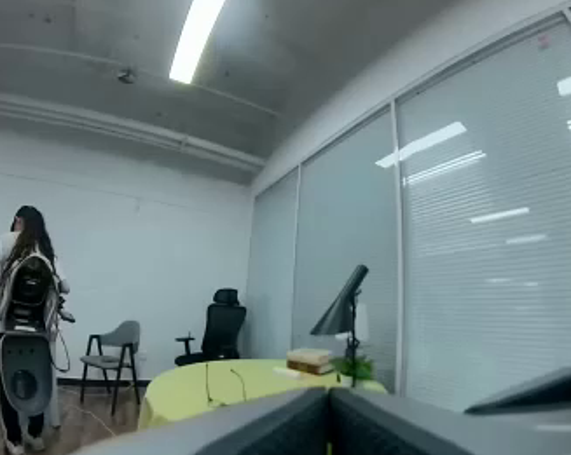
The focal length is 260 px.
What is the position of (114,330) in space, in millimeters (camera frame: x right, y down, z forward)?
(-1761, 997, 2345)

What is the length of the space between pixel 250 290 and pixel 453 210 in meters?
2.440

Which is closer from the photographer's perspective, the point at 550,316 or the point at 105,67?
the point at 550,316

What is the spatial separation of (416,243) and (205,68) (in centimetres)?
308.4

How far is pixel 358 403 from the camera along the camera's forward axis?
0.079 m

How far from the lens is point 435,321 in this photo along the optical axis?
1.047 metres

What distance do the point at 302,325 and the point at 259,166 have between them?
2.131 meters

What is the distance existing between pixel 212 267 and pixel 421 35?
3099mm

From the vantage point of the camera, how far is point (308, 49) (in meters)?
2.590

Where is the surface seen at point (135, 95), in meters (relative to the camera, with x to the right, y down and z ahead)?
(-1.838, -1.623, 2.897)

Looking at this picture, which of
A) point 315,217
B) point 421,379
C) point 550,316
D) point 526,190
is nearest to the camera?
point 550,316

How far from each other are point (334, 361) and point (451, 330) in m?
0.554

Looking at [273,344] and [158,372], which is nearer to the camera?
[273,344]

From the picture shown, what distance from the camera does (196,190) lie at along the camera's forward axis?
3.354 metres

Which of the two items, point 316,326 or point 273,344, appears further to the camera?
point 273,344

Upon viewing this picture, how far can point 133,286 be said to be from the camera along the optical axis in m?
2.755

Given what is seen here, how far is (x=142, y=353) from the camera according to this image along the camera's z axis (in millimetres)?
2630

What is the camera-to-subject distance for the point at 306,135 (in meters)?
2.539

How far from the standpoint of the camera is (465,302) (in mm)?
948

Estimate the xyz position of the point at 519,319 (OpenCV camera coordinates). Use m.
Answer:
(0.890, 0.342, 0.733)

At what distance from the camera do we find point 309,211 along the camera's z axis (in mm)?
2212

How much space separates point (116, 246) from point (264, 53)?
2694mm

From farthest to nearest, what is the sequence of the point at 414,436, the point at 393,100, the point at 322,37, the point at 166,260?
1. the point at 166,260
2. the point at 322,37
3. the point at 393,100
4. the point at 414,436
